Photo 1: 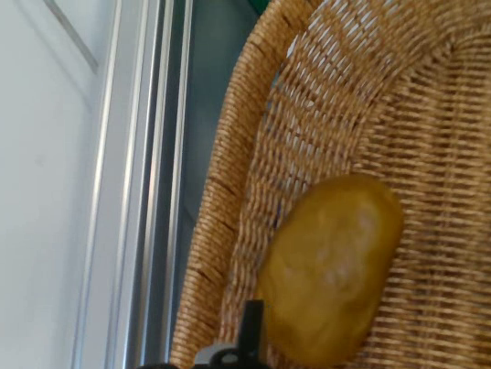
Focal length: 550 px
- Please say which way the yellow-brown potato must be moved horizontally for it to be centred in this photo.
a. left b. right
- a
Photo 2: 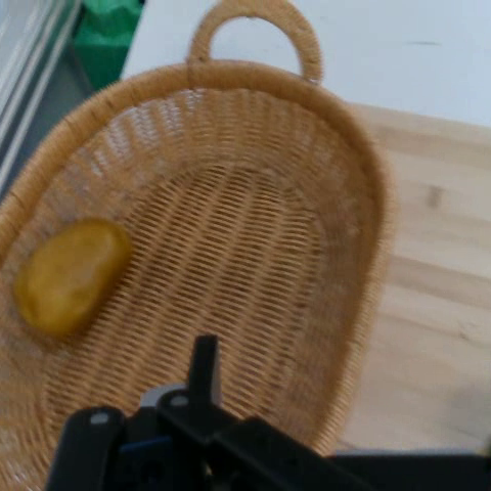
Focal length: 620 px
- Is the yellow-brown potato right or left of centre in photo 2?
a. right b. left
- b
